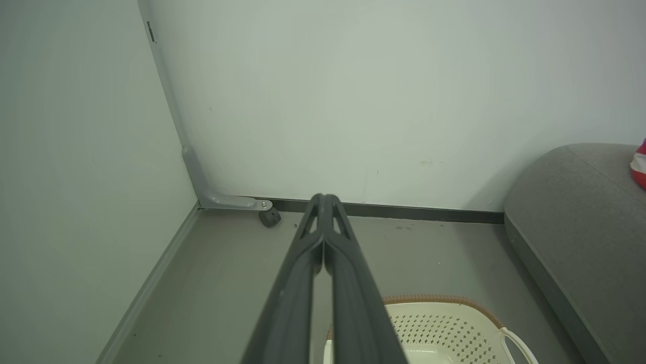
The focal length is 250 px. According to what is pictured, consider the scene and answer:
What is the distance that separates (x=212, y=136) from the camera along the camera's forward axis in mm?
634

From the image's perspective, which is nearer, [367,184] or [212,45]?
[212,45]

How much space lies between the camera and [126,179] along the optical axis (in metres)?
0.438

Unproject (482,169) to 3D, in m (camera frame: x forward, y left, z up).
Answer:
(0.664, -0.435, 0.069)

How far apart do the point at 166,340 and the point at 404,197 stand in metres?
0.688

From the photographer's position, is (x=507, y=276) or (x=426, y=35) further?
(x=507, y=276)

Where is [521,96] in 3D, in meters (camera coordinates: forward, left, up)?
(0.540, -0.450, 0.226)

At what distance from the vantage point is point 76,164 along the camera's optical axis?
341mm

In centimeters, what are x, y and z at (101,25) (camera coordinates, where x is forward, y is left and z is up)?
(35.8, 36.6, 27.4)

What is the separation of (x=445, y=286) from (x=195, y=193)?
0.722 meters

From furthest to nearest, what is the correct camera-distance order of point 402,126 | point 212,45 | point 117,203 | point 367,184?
1. point 367,184
2. point 402,126
3. point 212,45
4. point 117,203

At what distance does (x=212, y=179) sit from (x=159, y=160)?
0.656ft

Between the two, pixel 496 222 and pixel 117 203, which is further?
pixel 496 222

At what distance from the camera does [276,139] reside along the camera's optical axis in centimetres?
63.5

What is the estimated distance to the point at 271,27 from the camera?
0.480 m

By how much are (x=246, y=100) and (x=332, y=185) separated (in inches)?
12.81

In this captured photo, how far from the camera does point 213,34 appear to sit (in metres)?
0.490

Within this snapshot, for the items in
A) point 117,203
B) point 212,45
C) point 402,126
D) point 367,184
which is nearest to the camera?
point 117,203

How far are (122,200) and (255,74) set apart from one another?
37.4 centimetres

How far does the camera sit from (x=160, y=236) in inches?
21.35

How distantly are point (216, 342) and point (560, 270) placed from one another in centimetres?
73.9

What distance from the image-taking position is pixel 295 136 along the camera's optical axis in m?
0.628

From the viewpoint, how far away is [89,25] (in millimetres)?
339
